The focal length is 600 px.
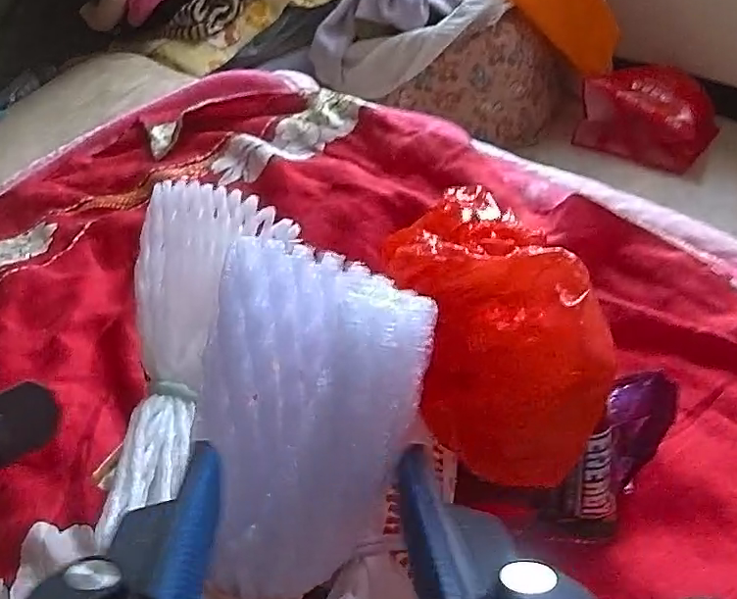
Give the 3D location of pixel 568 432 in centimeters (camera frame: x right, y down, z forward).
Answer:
(4.3, 2.8, 12.1)

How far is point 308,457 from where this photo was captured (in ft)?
0.378

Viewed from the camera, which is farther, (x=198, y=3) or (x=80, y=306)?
(x=198, y=3)

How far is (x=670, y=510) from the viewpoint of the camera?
0.596ft

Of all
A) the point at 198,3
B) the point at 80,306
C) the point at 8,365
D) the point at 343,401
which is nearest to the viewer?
the point at 343,401

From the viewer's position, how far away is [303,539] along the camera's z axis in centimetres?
11.8

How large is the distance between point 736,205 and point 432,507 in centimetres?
127.5

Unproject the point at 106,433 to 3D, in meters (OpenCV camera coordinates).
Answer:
(-0.124, 0.064, 0.262)

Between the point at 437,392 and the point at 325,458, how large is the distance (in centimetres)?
3.3

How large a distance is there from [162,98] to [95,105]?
15.35 inches

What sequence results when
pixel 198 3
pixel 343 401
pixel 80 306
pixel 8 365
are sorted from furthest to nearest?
pixel 198 3, pixel 80 306, pixel 8 365, pixel 343 401

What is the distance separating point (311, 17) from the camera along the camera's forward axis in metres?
1.545

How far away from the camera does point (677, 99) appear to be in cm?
124.2

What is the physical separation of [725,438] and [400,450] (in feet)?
0.511

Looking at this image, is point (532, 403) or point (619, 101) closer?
point (532, 403)

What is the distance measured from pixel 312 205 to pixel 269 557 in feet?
0.912

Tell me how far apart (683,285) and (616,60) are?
1.506 m

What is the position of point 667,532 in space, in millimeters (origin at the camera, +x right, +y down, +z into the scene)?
(104, 78, 176)

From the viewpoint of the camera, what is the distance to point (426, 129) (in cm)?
40.7

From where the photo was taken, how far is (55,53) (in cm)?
174.0

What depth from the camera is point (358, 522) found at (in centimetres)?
12.0

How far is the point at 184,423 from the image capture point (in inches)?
7.16

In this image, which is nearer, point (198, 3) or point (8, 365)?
point (8, 365)
